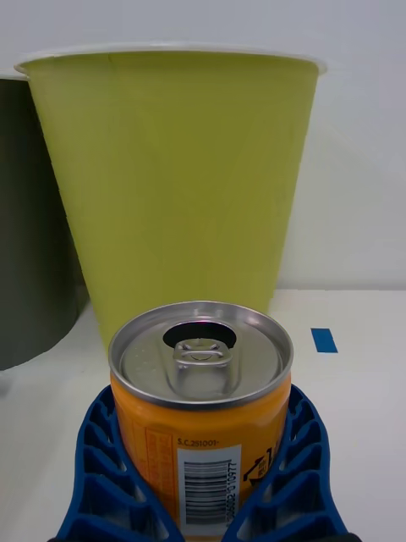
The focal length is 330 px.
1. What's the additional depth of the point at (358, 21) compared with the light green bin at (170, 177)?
approximately 10.8 cm
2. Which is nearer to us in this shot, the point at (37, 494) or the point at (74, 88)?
the point at (74, 88)
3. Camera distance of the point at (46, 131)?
approximately 20.4 cm
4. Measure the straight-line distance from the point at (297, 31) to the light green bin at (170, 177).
approximately 22.4 cm
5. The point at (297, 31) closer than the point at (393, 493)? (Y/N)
N
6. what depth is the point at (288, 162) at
approximately 20.9 cm
